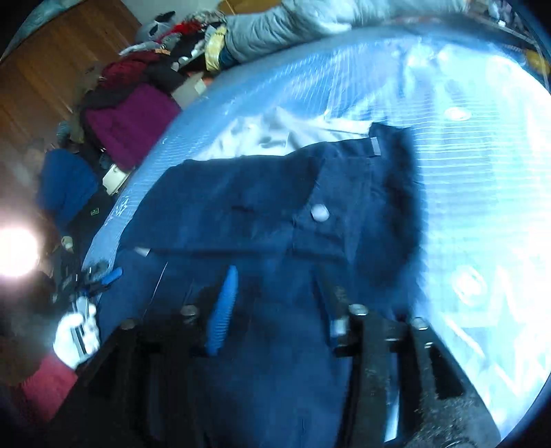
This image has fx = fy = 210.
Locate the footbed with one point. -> I don't see the footbed anywhere in the frame.
